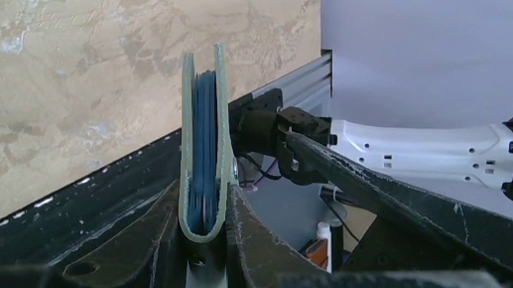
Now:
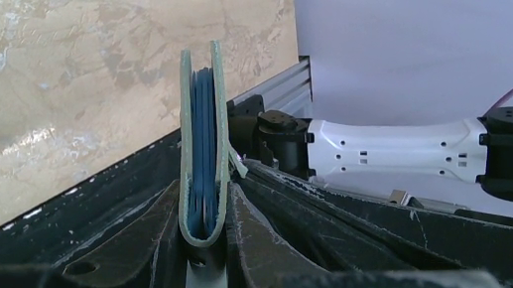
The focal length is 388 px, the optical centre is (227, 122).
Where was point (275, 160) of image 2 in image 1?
[295, 161]
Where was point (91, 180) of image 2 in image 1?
[104, 170]
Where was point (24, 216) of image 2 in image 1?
[35, 205]
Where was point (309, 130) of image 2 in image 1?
[331, 131]
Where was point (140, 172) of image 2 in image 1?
[154, 163]
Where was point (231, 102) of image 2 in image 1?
[250, 95]
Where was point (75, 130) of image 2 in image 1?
[91, 119]
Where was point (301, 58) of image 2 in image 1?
[323, 51]
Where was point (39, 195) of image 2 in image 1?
[51, 183]
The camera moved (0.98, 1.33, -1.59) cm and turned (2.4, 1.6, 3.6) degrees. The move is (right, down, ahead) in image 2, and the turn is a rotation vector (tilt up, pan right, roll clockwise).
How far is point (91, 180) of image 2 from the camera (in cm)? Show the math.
Same point in image 1: (104, 170)
Lens distortion: small
With the camera's turn undone = (104, 170) rotated by (-2.4, -1.6, -3.6) degrees = (95, 195)
Parallax in y = 195 - 180 = 15 px
Pixels from centre = 195 - 122 = 73 px
Depth = (focal length * move down - pixels from centre * move ahead) / parallax = (388 * 1.33 - 73 * (-1.59)) / 15 = (516.04 - (-116.07)) / 15 = 632.11 / 15 = 42.1 cm
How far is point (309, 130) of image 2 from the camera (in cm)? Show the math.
Same point in image 1: (331, 131)
Lens distortion: small
With the camera's turn undone = (331, 131) rotated by (-2.4, -1.6, -3.6) degrees = (320, 141)
Parallax in x = 320 - 309 = 11 px
Pixels from centre = 320 - 227 = 93 px
Depth = (focal length * move right - pixels from centre * move ahead) / parallax = (388 * 0.98 - 93 * (-1.59)) / 11 = (380.24 - (-147.87)) / 11 = 528.11 / 11 = 48.0 cm
